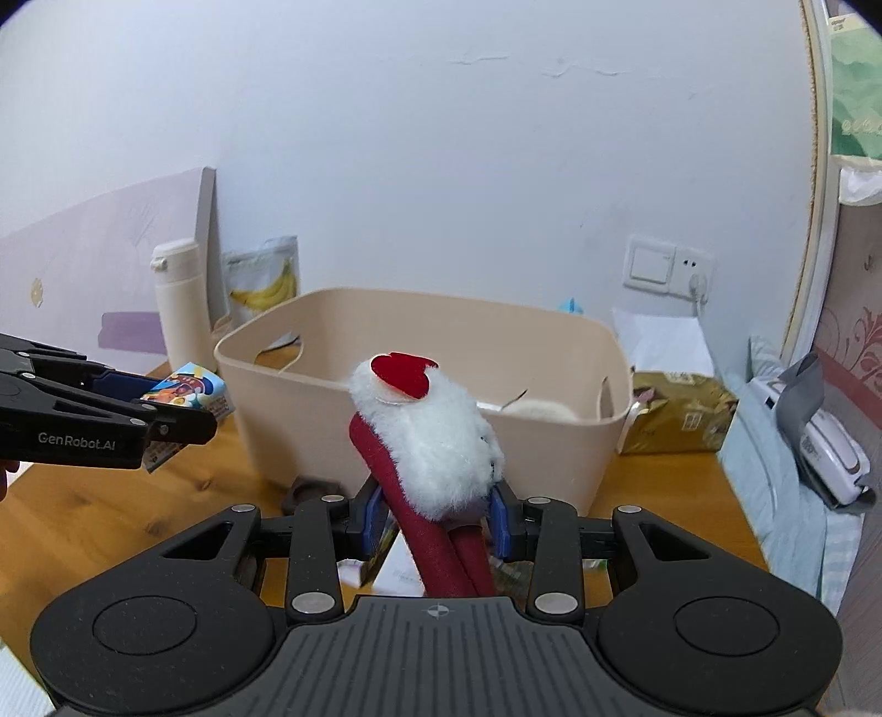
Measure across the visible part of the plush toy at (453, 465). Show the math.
True size ≈ 3.7 cm
Opposite edges: (385, 499), (498, 444)
Apparent size = √((498 - 385)² + (499 - 444)²) = 126 px
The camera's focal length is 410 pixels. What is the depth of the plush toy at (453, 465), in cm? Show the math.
Distance = focal length × true size / apparent size = 410 × 3.7 / 126 = 12.0 cm
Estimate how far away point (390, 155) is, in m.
0.607
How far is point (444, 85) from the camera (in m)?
0.535
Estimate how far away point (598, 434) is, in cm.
20.4
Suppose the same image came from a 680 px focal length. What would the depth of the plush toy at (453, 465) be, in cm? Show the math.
Distance = focal length × true size / apparent size = 680 × 3.7 / 126 = 20.0 cm
